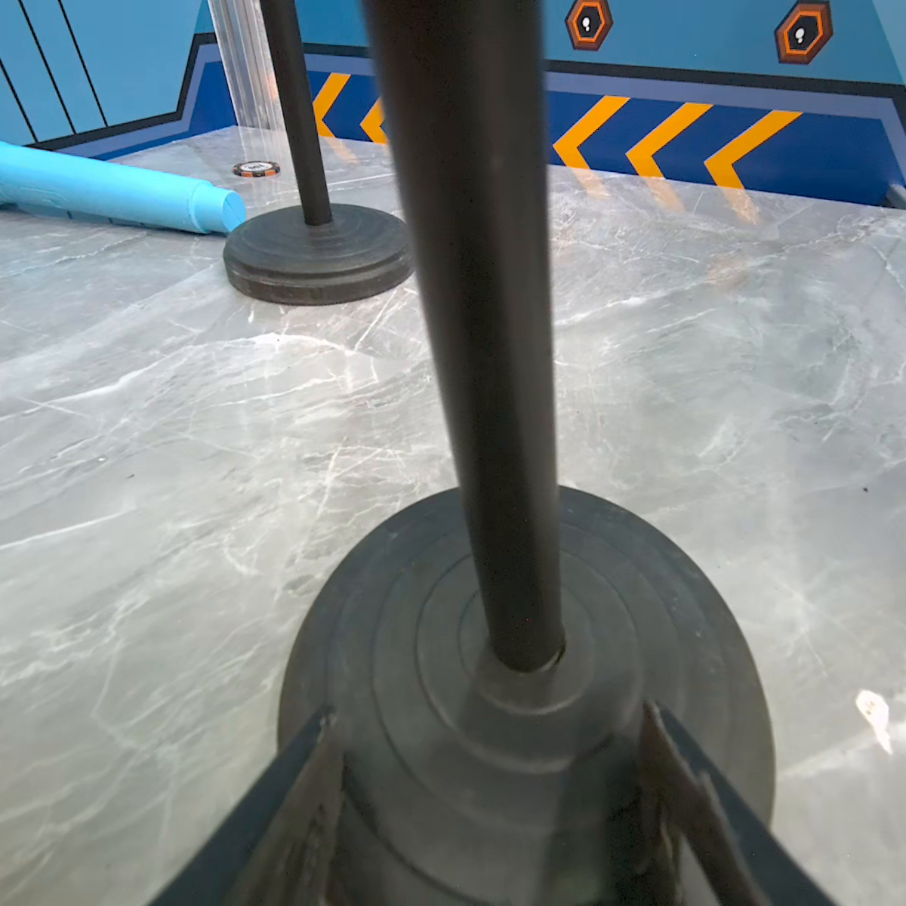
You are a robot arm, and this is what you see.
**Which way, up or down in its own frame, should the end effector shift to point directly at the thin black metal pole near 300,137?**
Shift up.

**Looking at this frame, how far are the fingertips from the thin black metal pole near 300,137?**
11.5 inches from the fingertips.

